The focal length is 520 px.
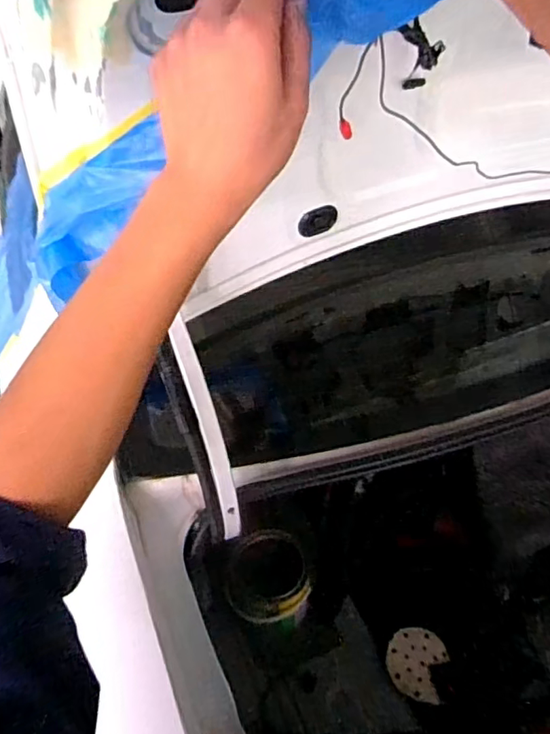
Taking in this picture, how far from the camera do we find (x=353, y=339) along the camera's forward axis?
44.88 inches

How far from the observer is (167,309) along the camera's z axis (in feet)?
0.996

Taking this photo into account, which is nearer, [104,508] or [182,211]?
[182,211]

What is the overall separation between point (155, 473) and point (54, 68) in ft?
1.568

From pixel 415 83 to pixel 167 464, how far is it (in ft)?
1.837

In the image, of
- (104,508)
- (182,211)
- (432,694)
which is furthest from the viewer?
(432,694)

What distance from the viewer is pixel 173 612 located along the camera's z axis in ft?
1.969

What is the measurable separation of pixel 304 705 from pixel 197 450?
76.3cm

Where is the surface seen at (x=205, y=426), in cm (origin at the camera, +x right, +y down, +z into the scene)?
(-7.7, 6.6, 58.1)

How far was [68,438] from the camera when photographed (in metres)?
0.286

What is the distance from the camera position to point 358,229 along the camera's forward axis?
0.707 m

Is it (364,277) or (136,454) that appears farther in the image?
(364,277)

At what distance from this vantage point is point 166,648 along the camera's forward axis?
57.8cm

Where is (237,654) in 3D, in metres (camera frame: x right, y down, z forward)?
(-0.075, 0.583, 1.066)

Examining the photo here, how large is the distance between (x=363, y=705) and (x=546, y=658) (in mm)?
402

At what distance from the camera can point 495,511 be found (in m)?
1.155

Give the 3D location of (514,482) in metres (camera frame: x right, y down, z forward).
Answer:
(0.522, 0.251, 1.140)

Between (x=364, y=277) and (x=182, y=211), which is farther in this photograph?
(x=364, y=277)

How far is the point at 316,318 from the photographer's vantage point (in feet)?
3.572

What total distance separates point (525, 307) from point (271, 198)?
0.792 meters

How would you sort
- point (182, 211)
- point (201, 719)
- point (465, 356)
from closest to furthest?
point (182, 211)
point (201, 719)
point (465, 356)

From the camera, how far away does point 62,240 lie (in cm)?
51.4

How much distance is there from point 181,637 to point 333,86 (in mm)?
617
